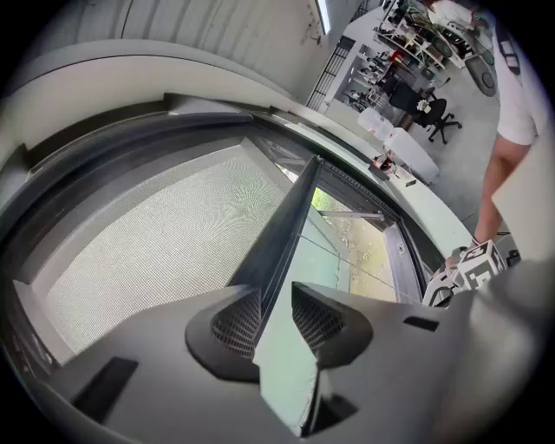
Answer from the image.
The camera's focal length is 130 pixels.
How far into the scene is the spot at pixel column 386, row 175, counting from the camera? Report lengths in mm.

1692 mm.

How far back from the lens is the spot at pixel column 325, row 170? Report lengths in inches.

Around 18.9 in.

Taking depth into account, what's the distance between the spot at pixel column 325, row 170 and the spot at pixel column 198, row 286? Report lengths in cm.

54.8 cm

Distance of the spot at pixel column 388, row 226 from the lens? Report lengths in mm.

The depth is 500 mm.

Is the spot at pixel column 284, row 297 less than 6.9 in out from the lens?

nope

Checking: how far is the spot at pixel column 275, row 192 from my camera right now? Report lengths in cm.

53.0 cm from the camera.

